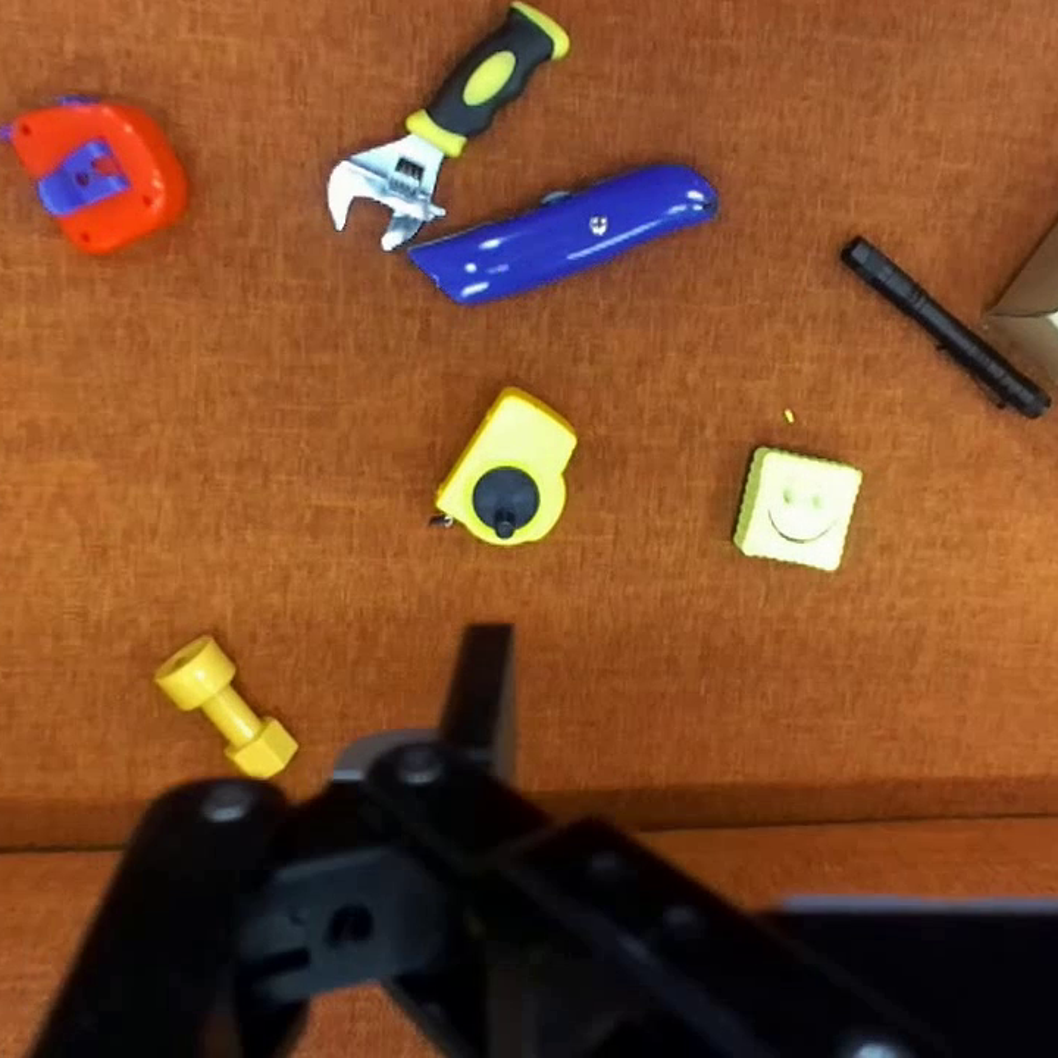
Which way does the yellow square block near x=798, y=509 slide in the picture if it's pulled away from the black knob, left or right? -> Right.
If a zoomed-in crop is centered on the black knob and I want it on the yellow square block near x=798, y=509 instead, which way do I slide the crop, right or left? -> Right.
